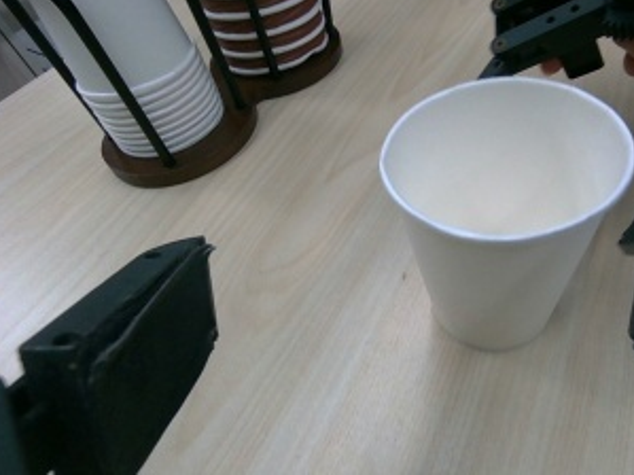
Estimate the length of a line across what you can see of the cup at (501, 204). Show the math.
True size ~ 7.2 cm
Edge pixels: (389, 137), (584, 253)
Apparent size = sqrt((584 - 389)**2 + (253 - 137)**2) = 227 px
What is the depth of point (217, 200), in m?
0.277
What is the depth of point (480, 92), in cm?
16.5
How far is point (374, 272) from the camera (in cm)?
22.8
